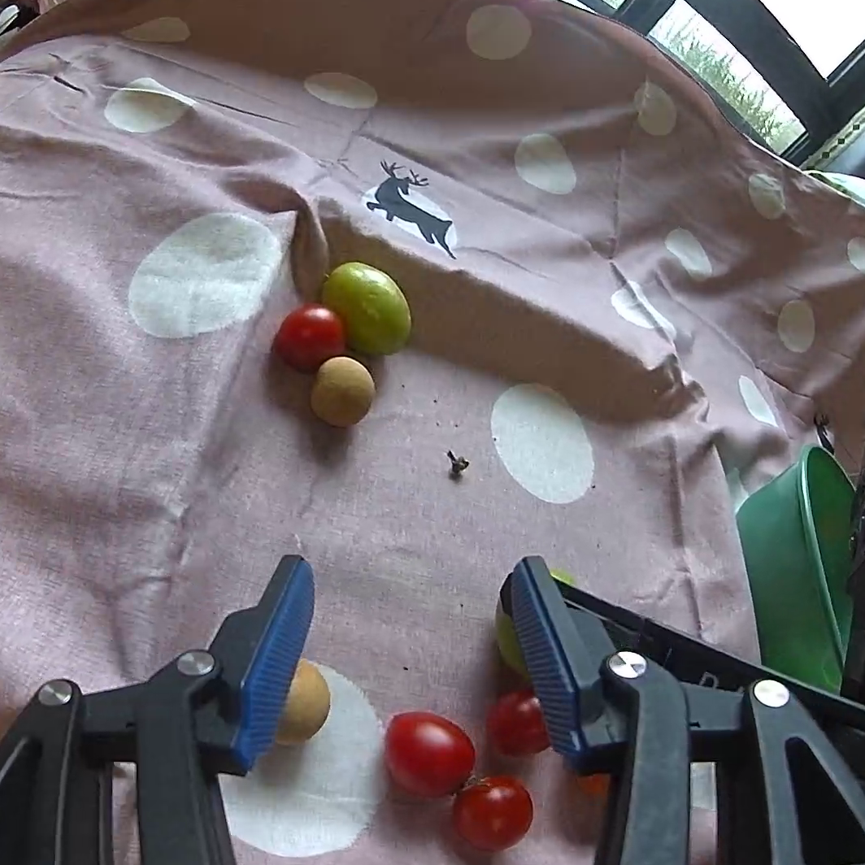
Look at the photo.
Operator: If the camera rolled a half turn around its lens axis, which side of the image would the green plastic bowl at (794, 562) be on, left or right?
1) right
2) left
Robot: 2)
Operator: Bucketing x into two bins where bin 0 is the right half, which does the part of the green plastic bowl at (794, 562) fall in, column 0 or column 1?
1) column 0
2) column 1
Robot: 1)
